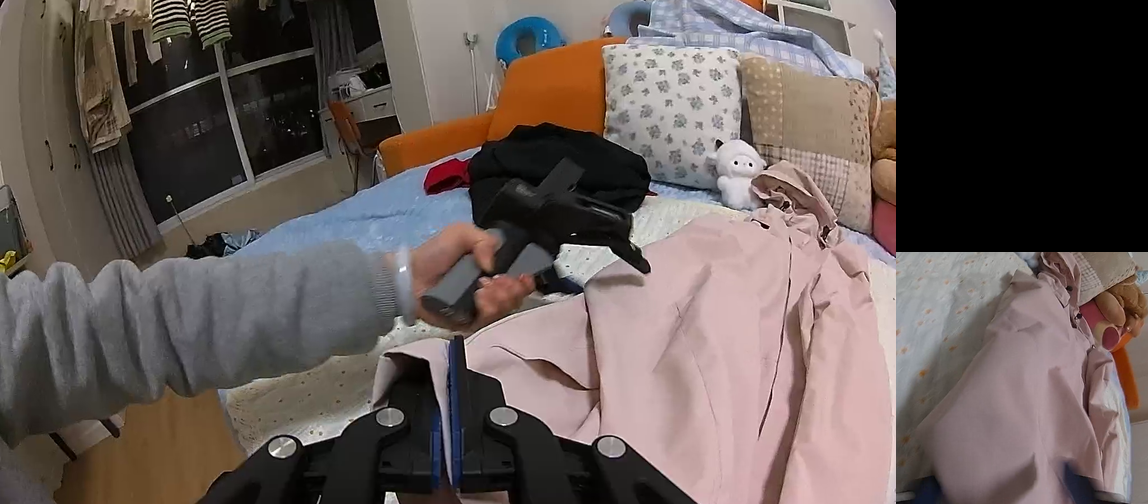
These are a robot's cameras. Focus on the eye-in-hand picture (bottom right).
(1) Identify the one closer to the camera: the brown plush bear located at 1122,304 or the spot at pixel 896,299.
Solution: The spot at pixel 896,299
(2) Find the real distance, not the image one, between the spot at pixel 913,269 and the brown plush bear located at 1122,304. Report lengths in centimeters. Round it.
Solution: Roughly 80 cm
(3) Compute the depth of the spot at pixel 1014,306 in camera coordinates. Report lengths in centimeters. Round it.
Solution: Roughly 19 cm
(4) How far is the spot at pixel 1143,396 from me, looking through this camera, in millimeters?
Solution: Roughly 2191 mm
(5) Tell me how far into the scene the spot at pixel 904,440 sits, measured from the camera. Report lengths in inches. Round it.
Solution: Roughly 4 in
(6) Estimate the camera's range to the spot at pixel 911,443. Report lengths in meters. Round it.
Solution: Roughly 0.11 m
